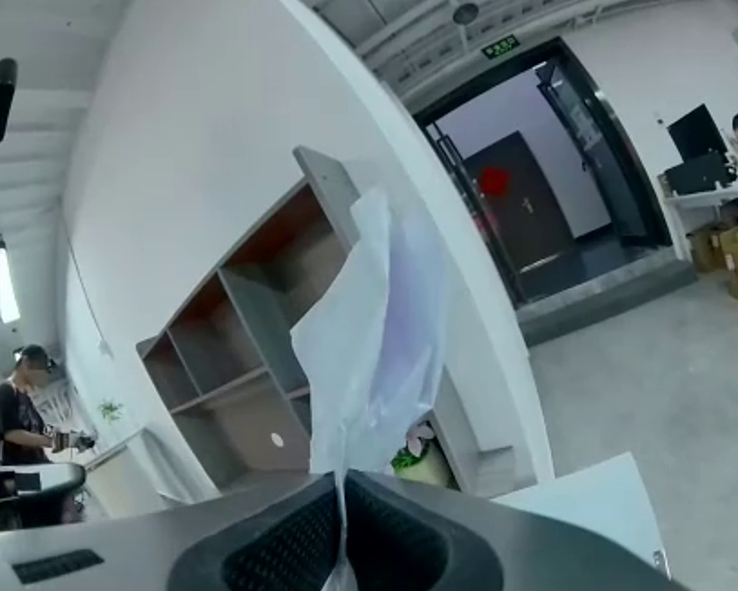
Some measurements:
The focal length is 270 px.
The distance from the camera to pixel (347, 138) comes out to forty-seven centimetres.
Pixel (479, 377) appears at a camera distance of forty-five centimetres.
Pixel (412, 93) sits two hundred forty-one centimetres from the camera.
Straight-line distance, pixel (347, 138) to pixel (479, 377): forty-eight centimetres.
